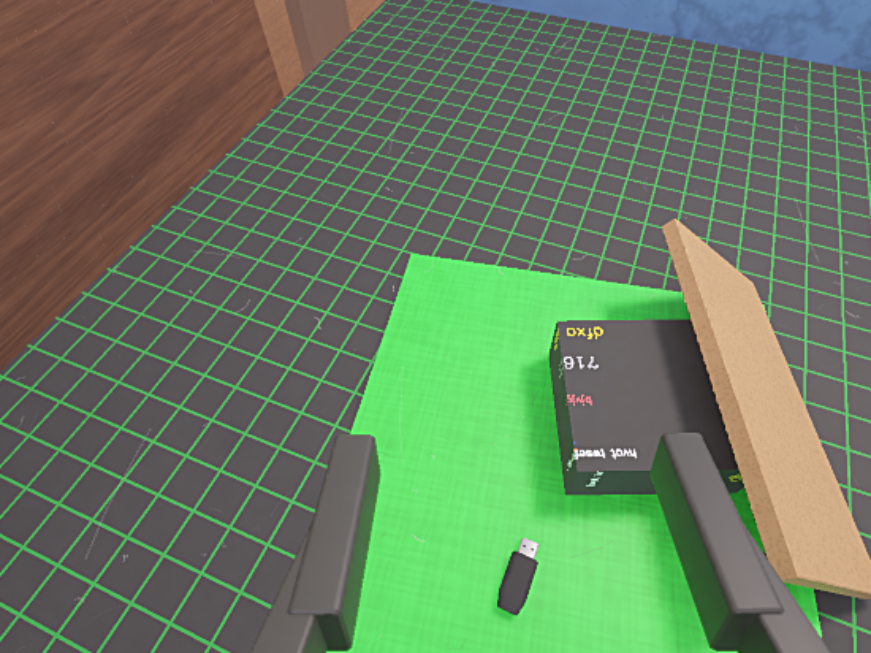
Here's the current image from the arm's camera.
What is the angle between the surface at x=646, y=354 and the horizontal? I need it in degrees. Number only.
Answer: 0
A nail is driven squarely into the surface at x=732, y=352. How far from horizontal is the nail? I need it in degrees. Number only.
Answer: 50
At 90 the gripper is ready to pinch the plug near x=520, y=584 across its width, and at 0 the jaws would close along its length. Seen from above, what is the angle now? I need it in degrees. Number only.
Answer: 67
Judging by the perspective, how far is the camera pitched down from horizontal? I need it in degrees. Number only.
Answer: 56
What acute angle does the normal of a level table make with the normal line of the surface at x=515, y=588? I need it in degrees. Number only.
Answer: 1
